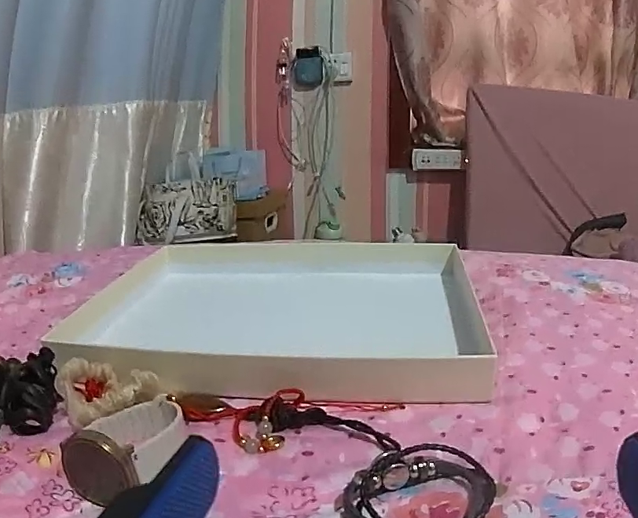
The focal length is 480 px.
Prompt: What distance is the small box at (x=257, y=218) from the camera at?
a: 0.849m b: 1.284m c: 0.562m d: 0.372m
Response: b: 1.284m

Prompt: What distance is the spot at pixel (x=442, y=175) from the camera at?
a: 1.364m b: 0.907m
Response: a: 1.364m

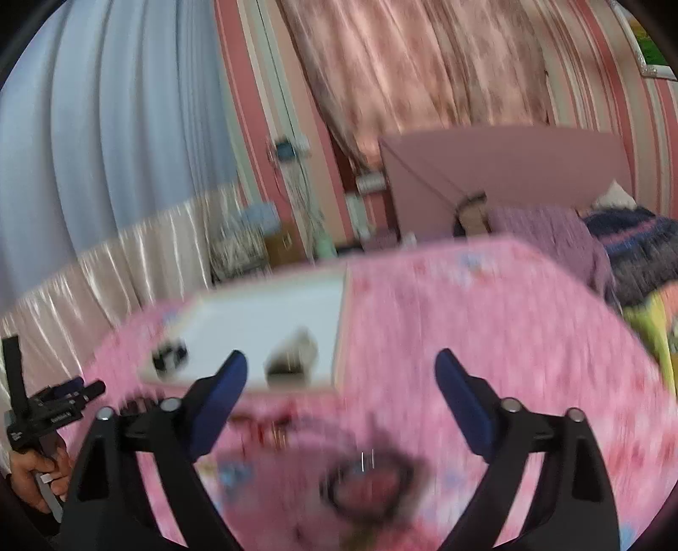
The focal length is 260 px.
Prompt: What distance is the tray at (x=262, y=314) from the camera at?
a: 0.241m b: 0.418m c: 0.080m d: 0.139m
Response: b: 0.418m

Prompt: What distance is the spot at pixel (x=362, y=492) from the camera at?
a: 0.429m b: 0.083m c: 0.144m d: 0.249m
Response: c: 0.144m

